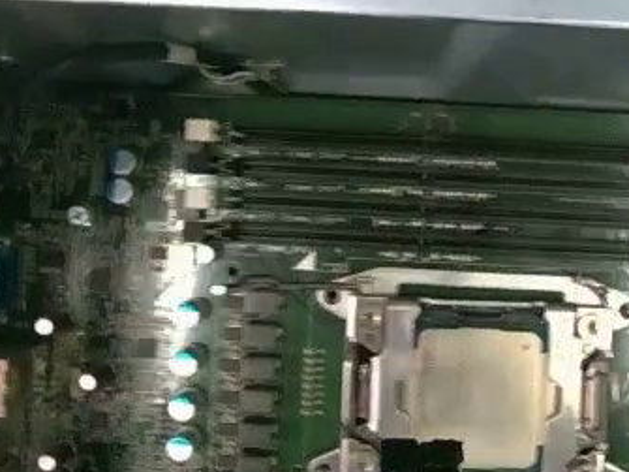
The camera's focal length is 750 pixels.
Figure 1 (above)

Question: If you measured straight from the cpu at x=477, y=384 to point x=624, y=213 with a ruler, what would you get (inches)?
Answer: Straight line: 2.8 in.

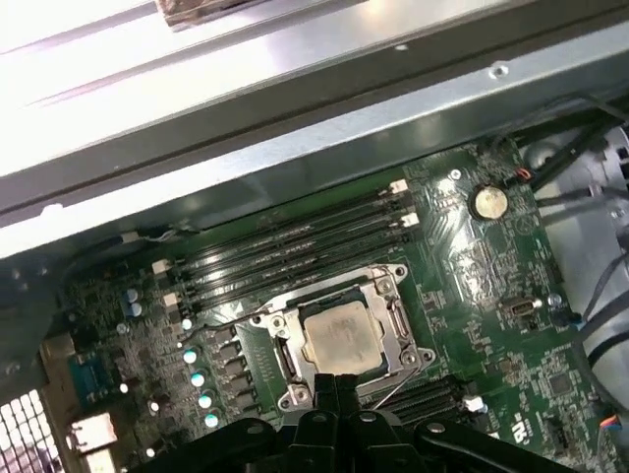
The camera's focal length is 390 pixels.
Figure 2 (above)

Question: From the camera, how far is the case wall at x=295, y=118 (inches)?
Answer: Close to 3.7 in.

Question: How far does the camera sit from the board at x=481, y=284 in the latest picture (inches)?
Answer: The camera is 9.6 in from the board at x=481, y=284 in the latest picture.

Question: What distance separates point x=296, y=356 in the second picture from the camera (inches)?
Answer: Approximately 9.3 in.

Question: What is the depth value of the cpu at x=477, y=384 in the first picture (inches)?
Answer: Looks like 9.0 in.

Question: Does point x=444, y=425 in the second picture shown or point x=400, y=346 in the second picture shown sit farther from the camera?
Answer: The farther one is point x=400, y=346 in the second picture shown.

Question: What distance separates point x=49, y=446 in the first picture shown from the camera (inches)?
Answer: The camera is 9.8 in from point x=49, y=446 in the first picture shown.

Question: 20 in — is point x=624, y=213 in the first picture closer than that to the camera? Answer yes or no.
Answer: yes

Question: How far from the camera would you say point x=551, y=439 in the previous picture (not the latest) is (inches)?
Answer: Somewhere near 9.1 in.

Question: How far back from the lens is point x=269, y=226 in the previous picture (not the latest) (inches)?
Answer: It's about 9.4 in away.

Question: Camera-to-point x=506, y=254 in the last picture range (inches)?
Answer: About 9.6 in.

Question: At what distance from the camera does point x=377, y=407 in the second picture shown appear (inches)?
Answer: Close to 9.5 in.

